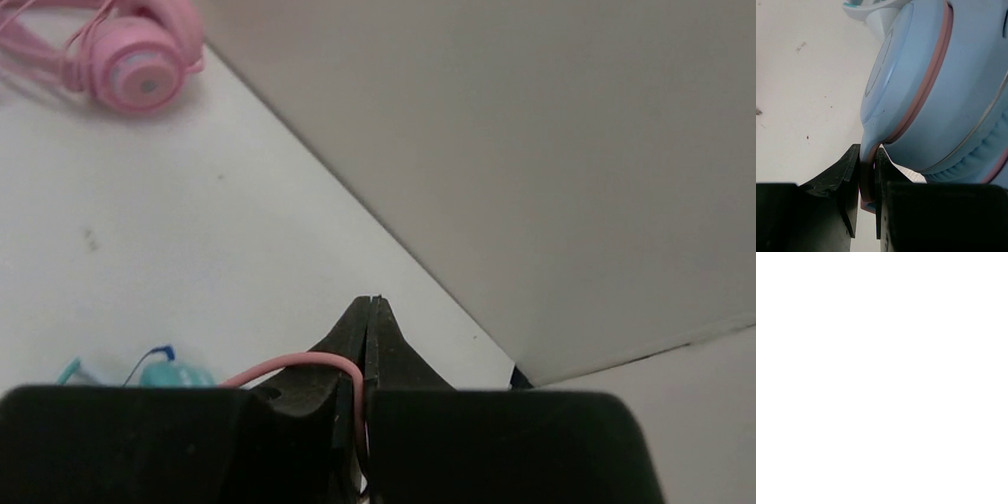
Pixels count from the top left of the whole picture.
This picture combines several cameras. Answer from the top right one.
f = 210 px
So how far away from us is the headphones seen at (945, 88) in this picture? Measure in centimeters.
Around 8.7cm.
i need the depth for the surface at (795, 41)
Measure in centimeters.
Around 38.8cm.
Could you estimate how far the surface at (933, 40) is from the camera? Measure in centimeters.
Around 8.7cm.
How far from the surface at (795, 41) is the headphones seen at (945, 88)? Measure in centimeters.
Around 38.6cm.
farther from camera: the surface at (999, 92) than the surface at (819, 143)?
No.
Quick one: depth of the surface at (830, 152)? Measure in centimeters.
Around 34.4cm.
